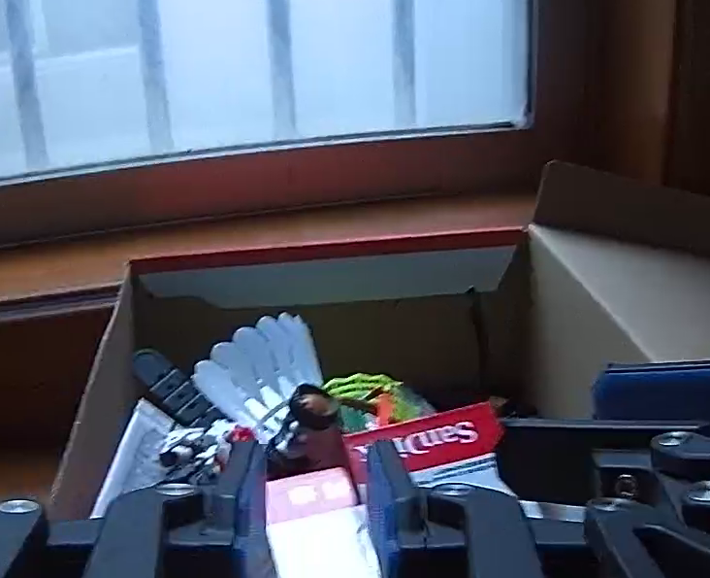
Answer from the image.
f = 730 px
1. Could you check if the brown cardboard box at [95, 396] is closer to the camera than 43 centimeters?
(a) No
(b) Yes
b
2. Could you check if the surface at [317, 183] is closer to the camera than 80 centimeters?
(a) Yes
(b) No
a
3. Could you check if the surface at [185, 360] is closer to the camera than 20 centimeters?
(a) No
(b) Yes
a
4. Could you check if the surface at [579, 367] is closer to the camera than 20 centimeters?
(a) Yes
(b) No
b
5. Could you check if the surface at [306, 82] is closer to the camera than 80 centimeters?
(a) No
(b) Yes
b
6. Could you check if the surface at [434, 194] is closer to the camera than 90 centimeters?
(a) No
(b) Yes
b
